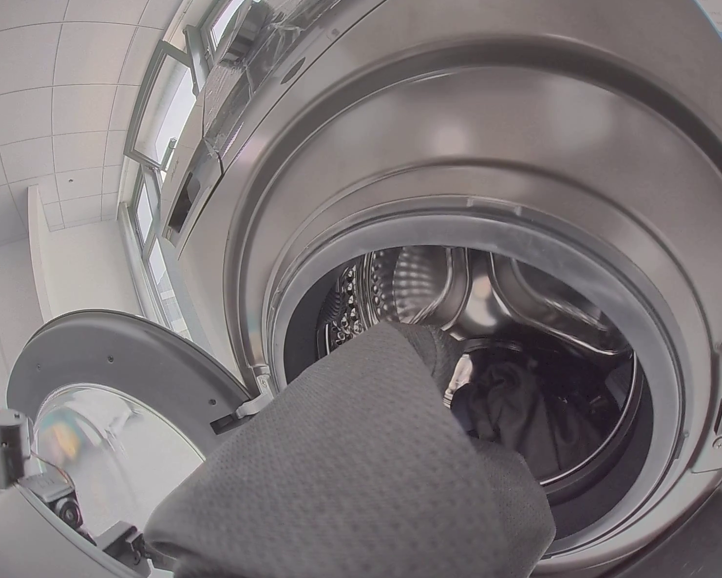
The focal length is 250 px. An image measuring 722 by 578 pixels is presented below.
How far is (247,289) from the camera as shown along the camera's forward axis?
0.762 ft

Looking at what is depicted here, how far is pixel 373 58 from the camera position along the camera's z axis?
0.328 ft

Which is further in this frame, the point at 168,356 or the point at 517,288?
the point at 517,288

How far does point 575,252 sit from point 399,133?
0.317 ft

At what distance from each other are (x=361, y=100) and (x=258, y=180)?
0.325ft

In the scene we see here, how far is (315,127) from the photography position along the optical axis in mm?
134

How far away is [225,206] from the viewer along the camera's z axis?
0.684 feet

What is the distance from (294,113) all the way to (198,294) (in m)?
0.278

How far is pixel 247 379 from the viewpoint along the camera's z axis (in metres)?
0.284

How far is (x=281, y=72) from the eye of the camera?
0.127 metres

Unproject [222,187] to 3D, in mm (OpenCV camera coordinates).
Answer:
(-124, -91, 200)

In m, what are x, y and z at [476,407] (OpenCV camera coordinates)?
(0.164, 0.167, 0.319)

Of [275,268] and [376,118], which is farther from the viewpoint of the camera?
[275,268]

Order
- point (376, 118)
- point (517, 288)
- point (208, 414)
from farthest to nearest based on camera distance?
point (517, 288) → point (208, 414) → point (376, 118)

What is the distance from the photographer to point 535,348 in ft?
1.137

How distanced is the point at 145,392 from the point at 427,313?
0.425 metres

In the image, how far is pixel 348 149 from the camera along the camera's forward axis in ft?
0.429

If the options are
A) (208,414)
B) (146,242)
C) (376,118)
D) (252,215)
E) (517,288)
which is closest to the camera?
(376,118)

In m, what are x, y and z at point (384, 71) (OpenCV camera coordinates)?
(0.012, -0.107, 0.101)

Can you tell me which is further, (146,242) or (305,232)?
(146,242)

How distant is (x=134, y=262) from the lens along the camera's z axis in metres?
2.339

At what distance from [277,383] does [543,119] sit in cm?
28.8

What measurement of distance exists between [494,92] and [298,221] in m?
0.137
